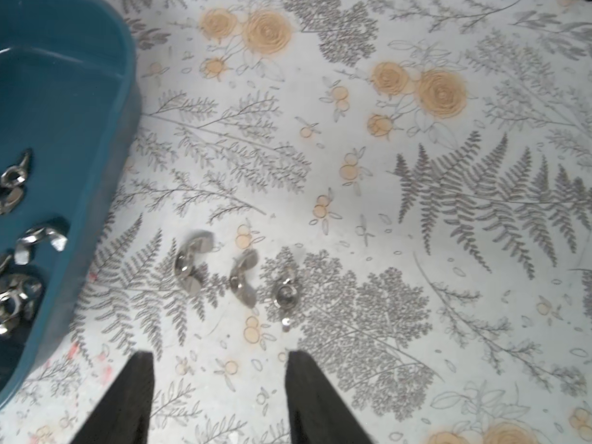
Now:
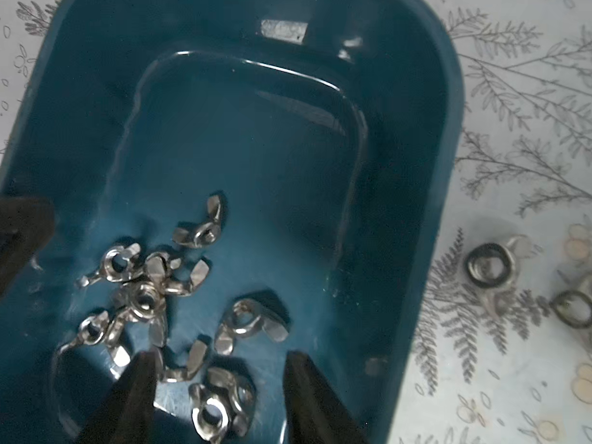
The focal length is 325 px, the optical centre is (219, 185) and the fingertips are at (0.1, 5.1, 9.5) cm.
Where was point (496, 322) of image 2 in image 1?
[197, 299]
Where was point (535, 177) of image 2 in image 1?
[217, 197]
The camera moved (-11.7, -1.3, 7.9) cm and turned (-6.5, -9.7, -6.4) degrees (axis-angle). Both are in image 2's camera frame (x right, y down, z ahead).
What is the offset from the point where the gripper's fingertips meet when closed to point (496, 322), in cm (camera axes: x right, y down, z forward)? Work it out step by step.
In image 1: (197, 299)
Lens distortion: small
Corrected for the turn = (197, 299) rotated by (6.5, 9.7, 6.4) degrees = (242, 259)
Shift in x = 242 - 496 = -254 px
Pixels from centre = 242 - 219 = 23 px
Depth = (focal length * move right - pixels from centre * move ahead) / shift = (325 * (-11.7) - 23 * 7.9) / (-254) = (-3802.5 - 181.7) / (-254) = -3984.2 / (-254) = 15.7 cm
Right of the camera ~ 13.4 cm
Down from the camera ~ 6.2 cm
Offset = (right, down, depth) - fingertips = (13.4, 6.2, 15.7) - (0.1, 5.1, 9.5) = (13.3, 1.1, 6.2) cm
Between the fingers? no
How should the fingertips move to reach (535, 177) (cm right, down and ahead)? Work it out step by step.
In image 1: (217, 197)
Lens distortion: small
Corrected for the turn = (217, 197) rotated by (6.5, 9.7, 6.4) degrees = (273, 163)
Shift in x = 273 - 535 = -262 px
Pixels from centre = 273 - 219 = 54 px
Depth = (focal length * move right - pixels from centre * move ahead) / shift = (325 * (-11.7) - 54 * 7.9) / (-262) = (-3802.5 - 426.6) / (-262) = -4229.1 / (-262) = 16.1 cm
Right of the camera = (x - centre x) * depth / focal length = (535 - 219) * 16.1 / 325 = 15.7 cm
Down from the camera = (y - centre y) * depth / focal length = (177 - 185) * 16.1 / 325 = -0.4 cm
Offset = (right, down, depth) - fingertips = (15.7, -0.4, 16.1) - (0.1, 5.1, 9.5) = (15.6, -5.5, 6.6) cm
Between the fingers? no
